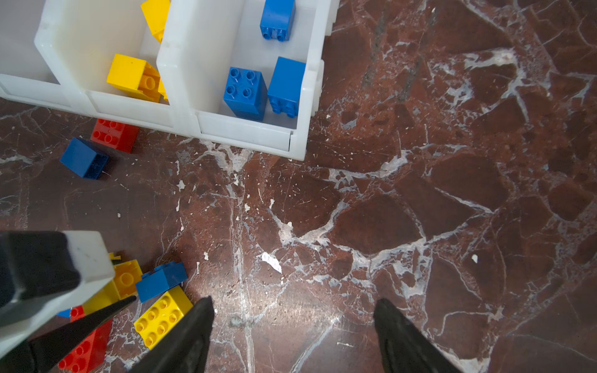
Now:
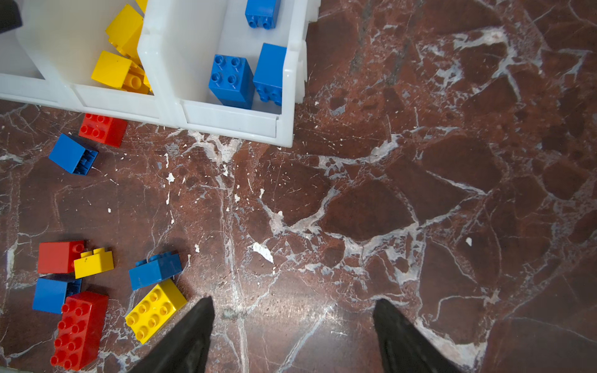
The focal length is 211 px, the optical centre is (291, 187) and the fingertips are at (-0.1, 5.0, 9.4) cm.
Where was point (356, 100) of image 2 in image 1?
[367, 115]
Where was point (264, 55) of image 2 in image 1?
[279, 69]
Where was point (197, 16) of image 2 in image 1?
[215, 28]
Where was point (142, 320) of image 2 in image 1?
[151, 326]
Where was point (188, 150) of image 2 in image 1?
[200, 158]
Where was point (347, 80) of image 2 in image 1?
[358, 94]
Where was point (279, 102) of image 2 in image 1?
[291, 115]
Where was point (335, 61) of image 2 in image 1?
[348, 76]
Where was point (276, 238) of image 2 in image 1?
[285, 249]
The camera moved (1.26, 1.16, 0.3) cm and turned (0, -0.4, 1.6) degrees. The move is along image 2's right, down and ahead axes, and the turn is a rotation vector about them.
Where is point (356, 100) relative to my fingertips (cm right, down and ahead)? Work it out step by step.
Match in image 1: (367, 115)
Lens distortion: small, but non-square pixels can throw off triangulation
Depth by eye ≈ 22.6 cm
Right of the camera ≈ 7.0 cm
Down from the camera ≈ -8.7 cm
From the fingertips = (right, down, depth) - fingertips = (7.0, -8.7, 22.6) - (-0.1, 5.0, 9.4) = (7.1, -13.7, 13.2) cm
Would the fingertips close on that exact spot? no
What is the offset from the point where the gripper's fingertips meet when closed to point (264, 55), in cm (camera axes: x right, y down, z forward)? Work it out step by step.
Match in image 1: (279, 69)
Lens distortion: small
Corrected for the turn = (279, 69) rotated by (0, 0.4, -1.6) degrees = (277, 69)
Shift in y = 69 - 55 = 14 px
Pixels from centre = 69 - 187 = -118 px
Depth = (focal length × move down - pixels from centre × move ahead) / shift = (211 × 1.16 - (-118) × 0.3) / 14 = (244.76 - (-35.4)) / 14 = 280.16 / 14 = 20.0 cm
Right of the camera ≈ -2.5 cm
Down from the camera ≈ -11.8 cm
From the fingertips = (right, down, depth) - fingertips = (-2.5, -11.8, 20.0) - (-0.1, 5.0, 9.4) = (-2.4, -16.8, 10.6) cm
Would the fingertips close on that exact spot? no
